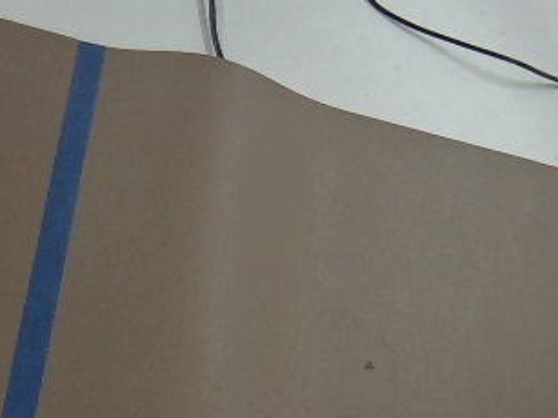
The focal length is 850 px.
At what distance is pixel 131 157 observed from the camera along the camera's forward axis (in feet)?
1.08

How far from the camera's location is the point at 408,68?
543 millimetres

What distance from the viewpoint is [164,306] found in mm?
306

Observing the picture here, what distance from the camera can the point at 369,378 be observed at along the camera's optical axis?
0.32m

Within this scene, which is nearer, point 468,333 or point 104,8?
point 468,333

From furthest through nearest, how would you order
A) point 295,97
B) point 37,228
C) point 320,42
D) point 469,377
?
point 320,42
point 295,97
point 469,377
point 37,228

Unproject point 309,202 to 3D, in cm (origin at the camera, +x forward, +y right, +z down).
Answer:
(34.5, 1.3, -0.3)

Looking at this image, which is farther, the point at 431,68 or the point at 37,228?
the point at 431,68

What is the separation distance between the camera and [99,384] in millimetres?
286

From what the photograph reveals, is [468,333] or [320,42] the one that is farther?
[320,42]

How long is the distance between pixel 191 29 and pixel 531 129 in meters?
0.23

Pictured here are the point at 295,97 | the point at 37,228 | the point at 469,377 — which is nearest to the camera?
the point at 37,228

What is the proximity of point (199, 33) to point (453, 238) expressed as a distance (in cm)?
22.0

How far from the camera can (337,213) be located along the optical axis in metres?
0.35

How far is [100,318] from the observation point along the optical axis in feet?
0.97

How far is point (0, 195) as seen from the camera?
307 millimetres

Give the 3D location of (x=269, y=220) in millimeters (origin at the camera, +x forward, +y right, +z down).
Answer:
(336, -3, 5)

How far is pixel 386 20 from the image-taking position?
55.7 cm

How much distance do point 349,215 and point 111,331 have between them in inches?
4.27

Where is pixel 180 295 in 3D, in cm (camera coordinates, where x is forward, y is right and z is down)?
(30.9, -3.5, 3.1)

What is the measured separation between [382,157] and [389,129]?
0.01 meters

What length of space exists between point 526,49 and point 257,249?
34.1cm

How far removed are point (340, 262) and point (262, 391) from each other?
6.4 cm
